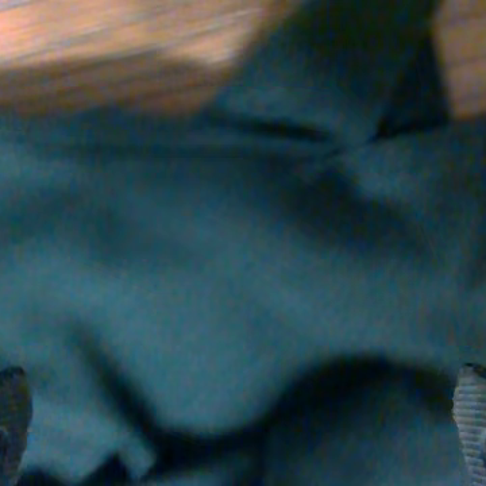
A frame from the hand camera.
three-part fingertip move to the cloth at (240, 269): Right by 0.00 m, then up by 0.01 m, then forward by 0.04 m
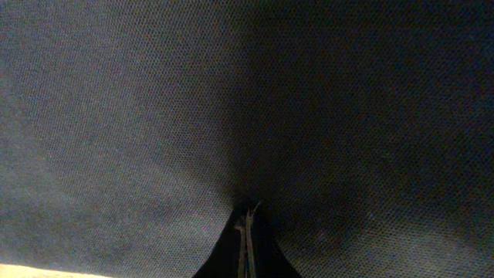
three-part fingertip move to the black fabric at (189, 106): Left by 0.02 m, then up by 0.05 m, then forward by 0.01 m
